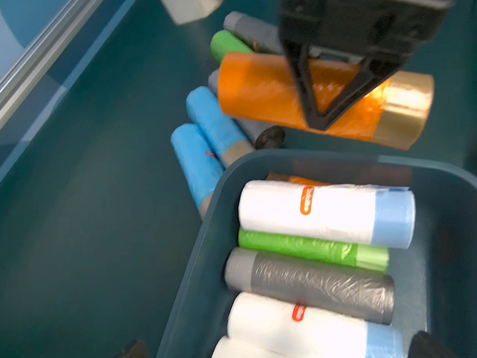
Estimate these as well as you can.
(1) how far is the orange roll located at 257,88 off the gripper line vertically in the hand cam
Give it in metres. Just the number. Count down as positive.
Solution: -0.066
(2) Does the orange roll located at 257,88 lie on the left-hand or right-hand side of the gripper?
Solution: left
(3) So how far away from us is the orange roll located at 257,88 in this picture? Give it in metres. Just the number.
Solution: 0.191
(4) is the green roll located at 354,255 on the gripper's right side
Solution: Yes.
(5) What lateral offset separates the dark grey roll located at 346,290 from the gripper's fingertips? Give it in metres. Just the number. Count right as positive.
Solution: 0.064
